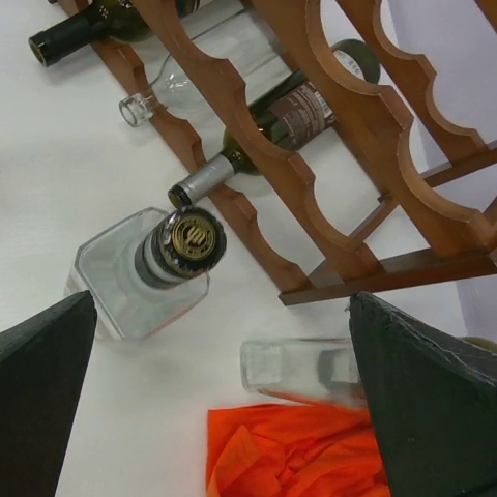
Operator: After mirroring the image top-to-bottom, is the wine rack at x=473, y=249 on the left or right side?
Robot: right
Operator: With the camera looking straight north, which compass direction, west or east, leads from the black cap at x=55, y=41 toward the dark green bottle at x=293, y=114?
Robot: east
Operator: To give the dark green bottle at x=293, y=114 more sideways clearance from the black cap at x=55, y=41, which way should the dark green bottle at x=293, y=114 be slid in the image, right or left?
Robot: right
